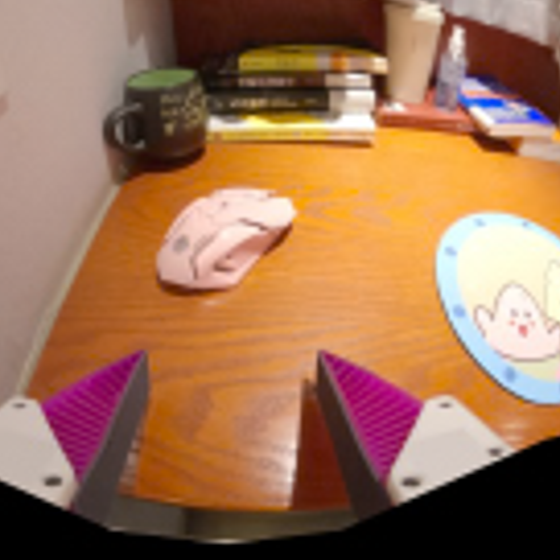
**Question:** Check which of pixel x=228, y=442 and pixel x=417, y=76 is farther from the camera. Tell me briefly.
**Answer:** Pixel x=417, y=76 is further away.

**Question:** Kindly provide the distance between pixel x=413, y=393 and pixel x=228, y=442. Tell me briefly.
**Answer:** Close to 0.118 meters.

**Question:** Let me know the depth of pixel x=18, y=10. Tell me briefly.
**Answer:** About 0.133 meters.

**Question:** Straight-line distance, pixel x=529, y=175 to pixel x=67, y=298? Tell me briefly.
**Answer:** Best guess: 0.570 meters.

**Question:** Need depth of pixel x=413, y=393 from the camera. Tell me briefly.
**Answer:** The depth is 0.216 meters.

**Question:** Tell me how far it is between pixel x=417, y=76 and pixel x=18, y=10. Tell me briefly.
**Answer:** Roughly 0.505 meters in a straight line.

